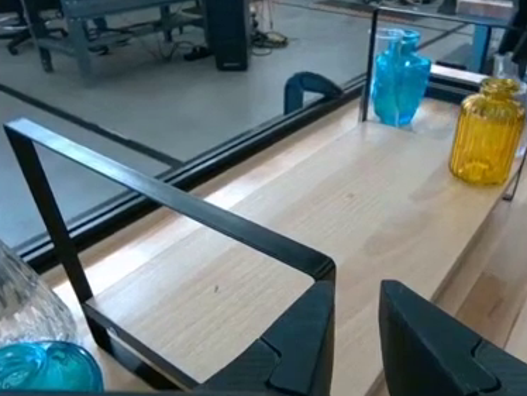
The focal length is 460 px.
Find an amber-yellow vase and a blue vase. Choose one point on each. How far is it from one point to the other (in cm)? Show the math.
Amber-yellow vase: pixel (493, 113), depth ~ 43.3 cm
Blue vase: pixel (399, 65), depth ~ 63.1 cm
Difference in the image plane ~ 12.7 cm
Depth difference = 63.1 - 43.3 = 19.8 cm
Straight-line distance = sqrt(difference in the image plane**2 + depth difference**2) = sqrt(12.7**2 + 19.8**2) = 23.5 cm
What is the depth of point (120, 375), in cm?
31.5
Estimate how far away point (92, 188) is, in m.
2.17
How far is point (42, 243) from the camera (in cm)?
41.6
